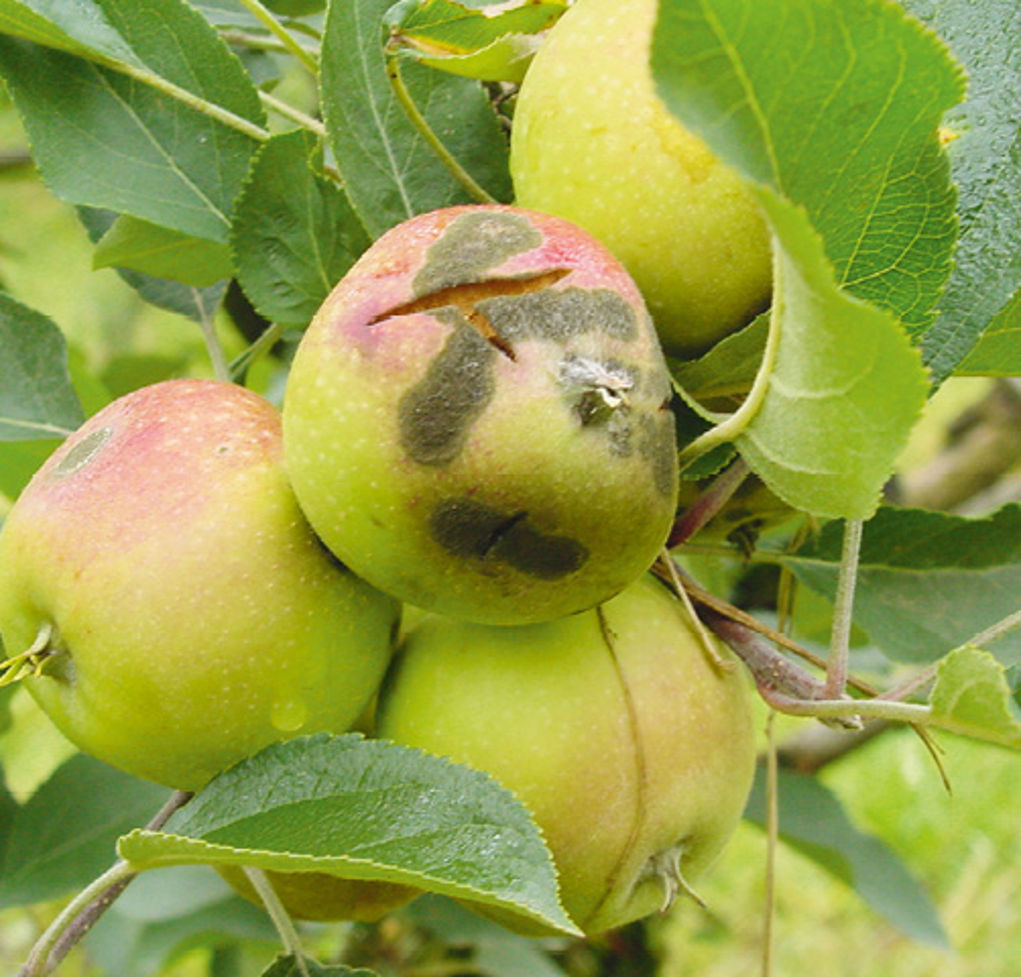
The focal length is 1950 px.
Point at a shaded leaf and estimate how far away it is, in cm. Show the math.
Location: (367, 825)
Endpoints: (127, 837), (546, 849)
Size in pixels = sqrt((546 - 127)**2 + (849 - 837)**2) = 419 px
Real size ~ 6.1 cm
Depth = focal length * real size / size in pixels = 1950 * 6.1 / 419 = 28.4 cm
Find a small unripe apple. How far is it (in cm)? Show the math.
Location: (487, 418)
Endpoints: (417, 218), (552, 617)
Size in pixels = sqrt((552 - 417)**2 + (617 - 218)**2) = 421 px
Real size ~ 5.9 cm
Depth = focal length * real size / size in pixels = 1950 * 5.9 / 421 = 27.3 cm
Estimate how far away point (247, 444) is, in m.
0.30
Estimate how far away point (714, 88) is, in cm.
24.3
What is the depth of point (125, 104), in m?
0.35
